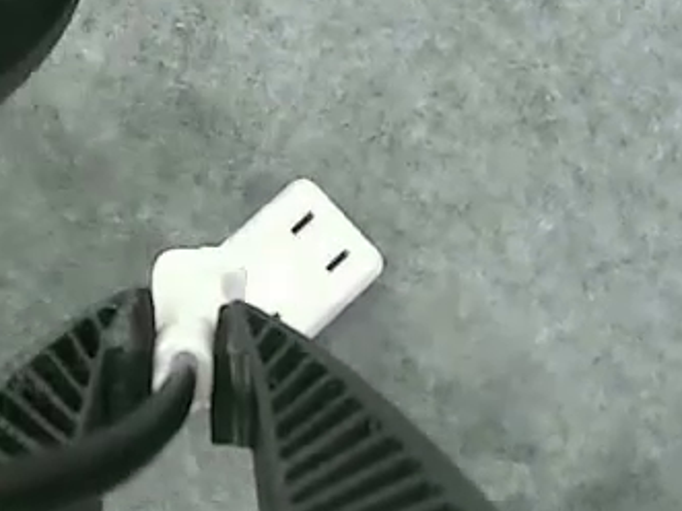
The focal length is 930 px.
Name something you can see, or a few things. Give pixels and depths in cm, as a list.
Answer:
- white outlet socket (285, 258): 21.5 cm

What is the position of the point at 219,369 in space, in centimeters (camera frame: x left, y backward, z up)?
(1.5, -11.8, -1.4)

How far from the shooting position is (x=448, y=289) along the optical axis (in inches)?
9.68

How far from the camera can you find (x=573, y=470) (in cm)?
24.3

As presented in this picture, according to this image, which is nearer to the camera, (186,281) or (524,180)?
(186,281)

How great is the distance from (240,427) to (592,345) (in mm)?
158

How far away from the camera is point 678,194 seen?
0.27 m

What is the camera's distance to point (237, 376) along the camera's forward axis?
11.5 centimetres

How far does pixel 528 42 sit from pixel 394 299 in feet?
0.29

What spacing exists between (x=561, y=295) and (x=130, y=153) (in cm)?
11.9

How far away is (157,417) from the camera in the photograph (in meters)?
0.11

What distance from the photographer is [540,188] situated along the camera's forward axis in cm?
26.0

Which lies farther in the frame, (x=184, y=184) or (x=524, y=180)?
(x=524, y=180)

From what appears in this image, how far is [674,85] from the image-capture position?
0.917 ft

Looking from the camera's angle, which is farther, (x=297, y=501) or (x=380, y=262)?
(x=380, y=262)

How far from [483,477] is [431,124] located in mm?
92

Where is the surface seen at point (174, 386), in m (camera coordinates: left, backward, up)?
(0.020, -0.113, -0.016)

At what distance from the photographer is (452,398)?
0.24m
